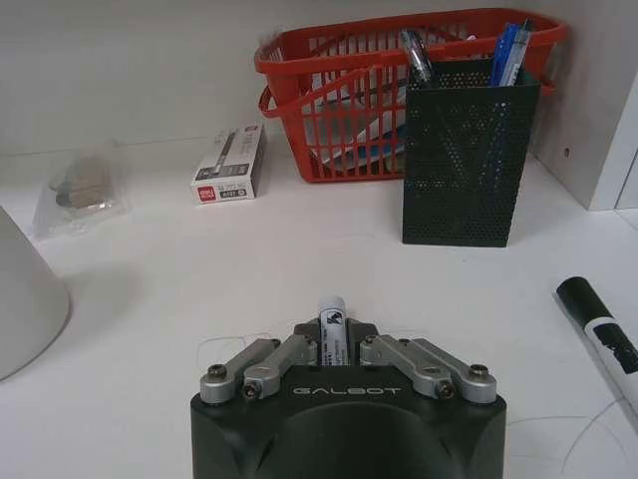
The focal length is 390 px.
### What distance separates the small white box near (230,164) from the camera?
384 millimetres

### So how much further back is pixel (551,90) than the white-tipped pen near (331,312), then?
78 millimetres

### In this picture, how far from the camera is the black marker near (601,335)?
190 millimetres

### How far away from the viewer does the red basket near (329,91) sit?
300 millimetres

